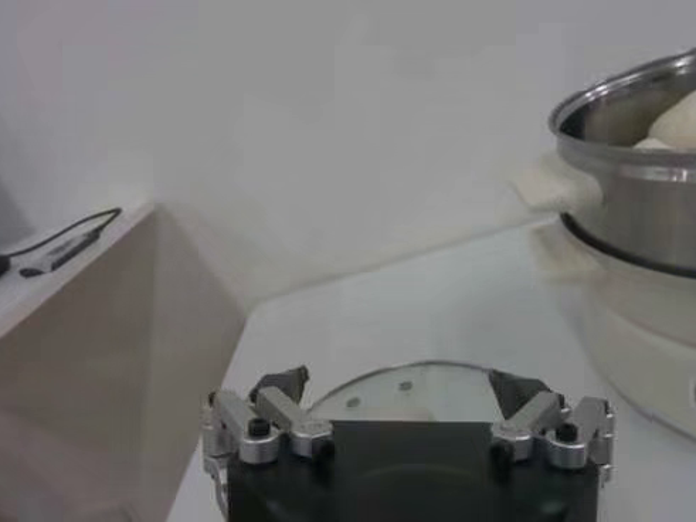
From this vantage point, how far off is the lid at (401, 390)?
A. 34in
B. 5in
C. 18in
D. 9in
C.

Please compute the straight-line distance between the spot at pixel (17, 464) and the lid at (401, 390).
A. 18in
B. 35in
C. 9in
B.

Estimate the extra distance from the camera to the spot at pixel (149, 468) compared with the spot at pixel (447, 298).
A. 8in
B. 3in
C. 5in
D. 15in
D.

I'd like the distance from the camera to the spot at pixel (343, 53).
A. 23in
B. 43in
C. 13in
A.

Who is nearer to the camera, the spot at pixel (594, 248) or the spot at pixel (17, 464)?
A. the spot at pixel (17, 464)
B. the spot at pixel (594, 248)
B.

